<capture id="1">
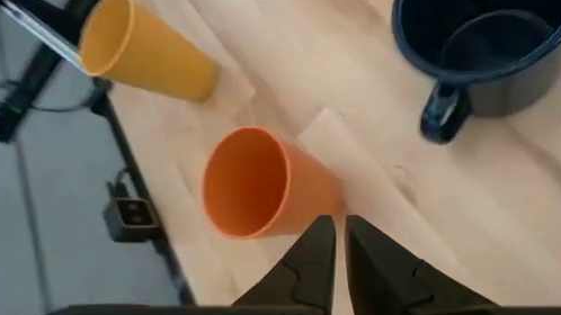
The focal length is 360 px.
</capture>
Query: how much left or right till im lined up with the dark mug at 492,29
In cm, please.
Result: Maybe 13.2 cm right.
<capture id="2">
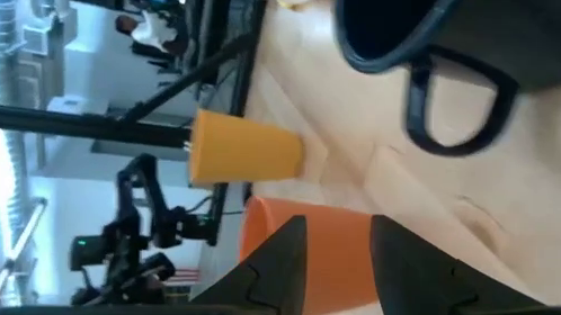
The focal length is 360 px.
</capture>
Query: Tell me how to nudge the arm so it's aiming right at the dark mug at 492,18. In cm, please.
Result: You'd go 5.0 cm right and 6.0 cm up.
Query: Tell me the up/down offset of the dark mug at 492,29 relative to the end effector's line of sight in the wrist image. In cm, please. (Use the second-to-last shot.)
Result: That's 5.7 cm up, gripper frame.
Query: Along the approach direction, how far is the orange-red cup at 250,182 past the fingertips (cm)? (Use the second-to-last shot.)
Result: The orange-red cup at 250,182 is 17.9 cm ahead.
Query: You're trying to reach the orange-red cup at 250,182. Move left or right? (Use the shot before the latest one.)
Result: That's left.
